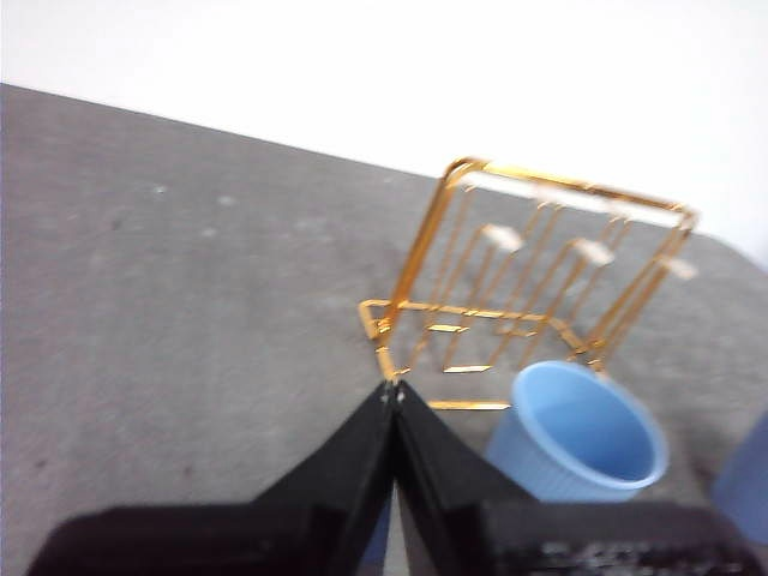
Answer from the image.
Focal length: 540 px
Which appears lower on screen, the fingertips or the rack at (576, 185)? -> The fingertips.
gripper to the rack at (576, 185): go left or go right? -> Right.
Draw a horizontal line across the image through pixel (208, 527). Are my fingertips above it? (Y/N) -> Y.
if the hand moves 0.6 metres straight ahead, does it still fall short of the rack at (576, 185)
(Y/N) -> N.
